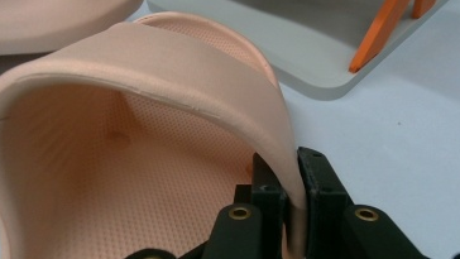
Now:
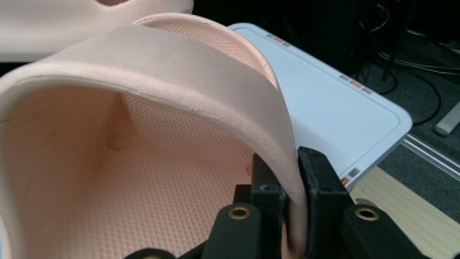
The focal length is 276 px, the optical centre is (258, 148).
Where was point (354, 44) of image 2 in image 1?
out of view
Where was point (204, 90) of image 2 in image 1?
moved
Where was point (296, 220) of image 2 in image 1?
moved
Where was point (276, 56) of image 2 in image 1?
out of view
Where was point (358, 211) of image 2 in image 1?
on the gripper
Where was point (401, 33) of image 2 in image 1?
out of view
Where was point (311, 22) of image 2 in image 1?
out of view
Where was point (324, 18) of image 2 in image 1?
out of view
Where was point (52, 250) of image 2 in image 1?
moved
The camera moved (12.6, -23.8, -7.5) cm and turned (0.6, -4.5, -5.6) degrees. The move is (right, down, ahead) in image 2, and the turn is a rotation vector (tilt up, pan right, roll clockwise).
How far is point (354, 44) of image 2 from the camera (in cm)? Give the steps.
Match in image 1: out of view, so can't triangulate
Depth ≈ 150.2 cm
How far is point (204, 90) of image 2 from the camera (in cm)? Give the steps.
Match in image 1: it moved, so can't triangulate
Depth ≈ 7.0 cm
